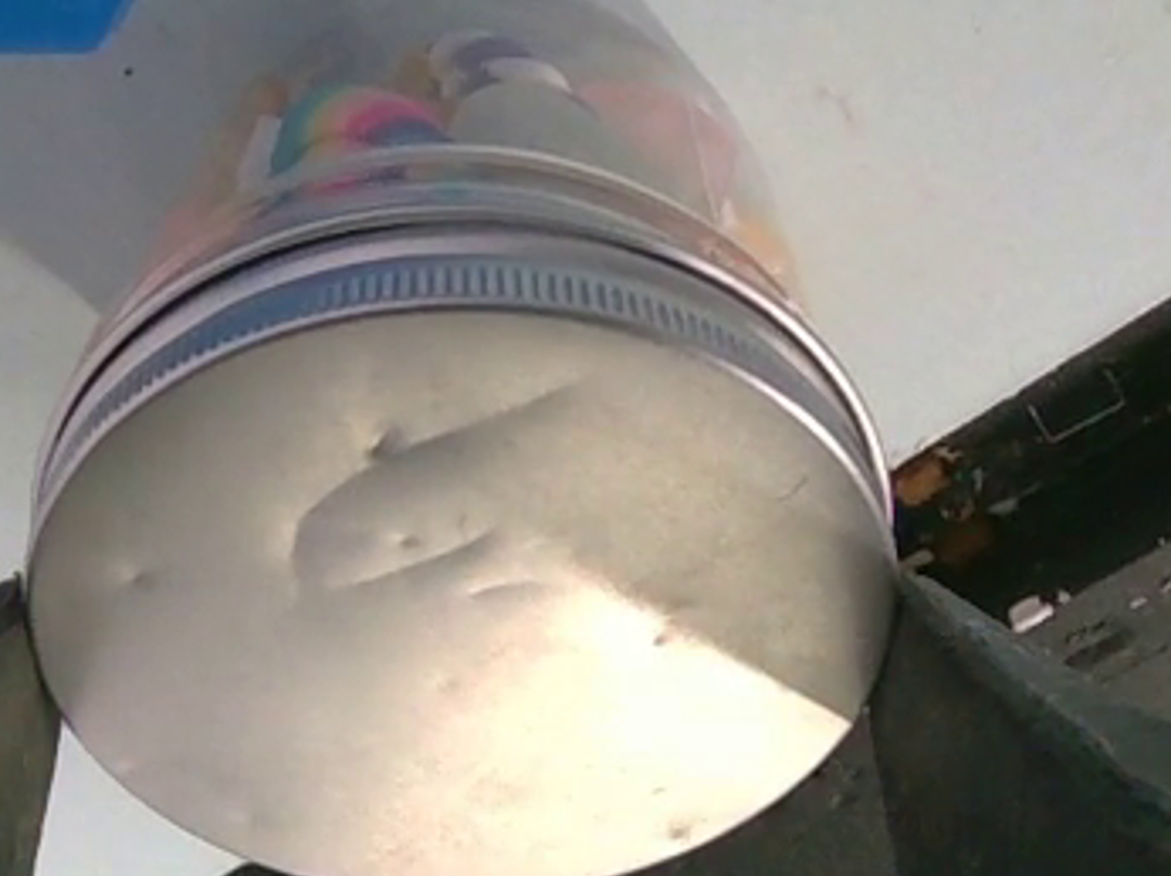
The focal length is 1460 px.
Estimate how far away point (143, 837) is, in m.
0.256
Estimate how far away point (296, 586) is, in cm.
13.1
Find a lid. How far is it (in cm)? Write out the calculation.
Location: (465, 576)
Edge pixels: (35, 563), (891, 563)
Size in the image = 891 − 35 = 856 px
Physical size ≈ 7.6 cm
Distance = focal length × physical size / size in the image = 1460 × 7.6 / 856 = 13.0 cm
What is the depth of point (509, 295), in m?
0.114
